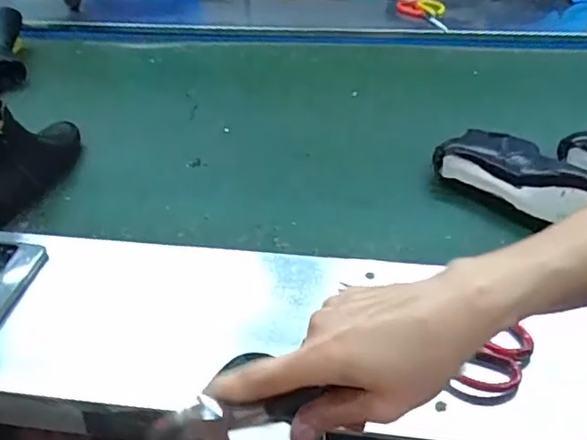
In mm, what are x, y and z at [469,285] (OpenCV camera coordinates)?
(93, 34, 304)

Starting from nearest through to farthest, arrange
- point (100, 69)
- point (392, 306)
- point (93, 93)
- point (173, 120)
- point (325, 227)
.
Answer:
point (392, 306) → point (325, 227) → point (173, 120) → point (93, 93) → point (100, 69)

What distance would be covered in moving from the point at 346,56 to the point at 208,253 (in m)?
0.67

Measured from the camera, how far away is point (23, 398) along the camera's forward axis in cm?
56.2

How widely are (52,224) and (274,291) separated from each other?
1.218ft

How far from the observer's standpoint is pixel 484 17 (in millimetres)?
1411

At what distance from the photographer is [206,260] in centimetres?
69.9

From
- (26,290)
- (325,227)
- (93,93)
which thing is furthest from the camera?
(93,93)

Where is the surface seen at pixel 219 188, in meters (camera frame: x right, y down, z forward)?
(-0.115, -0.049, 0.886)

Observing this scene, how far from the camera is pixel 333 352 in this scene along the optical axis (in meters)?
0.30

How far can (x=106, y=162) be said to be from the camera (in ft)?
3.10

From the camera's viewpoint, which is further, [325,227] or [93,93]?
[93,93]

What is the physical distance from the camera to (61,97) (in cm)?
111.0

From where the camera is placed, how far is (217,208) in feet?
2.72

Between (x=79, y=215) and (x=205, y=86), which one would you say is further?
(x=205, y=86)

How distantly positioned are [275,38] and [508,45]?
0.51 metres

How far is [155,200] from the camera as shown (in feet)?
2.75

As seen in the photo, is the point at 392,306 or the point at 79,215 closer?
the point at 392,306

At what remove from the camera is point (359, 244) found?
766mm

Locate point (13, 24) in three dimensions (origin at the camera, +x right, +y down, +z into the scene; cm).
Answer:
(-62.5, -43.7, 125.4)

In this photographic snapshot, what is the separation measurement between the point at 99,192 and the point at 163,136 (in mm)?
174

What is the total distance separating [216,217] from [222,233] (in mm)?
44

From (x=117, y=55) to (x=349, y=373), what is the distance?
1.21m
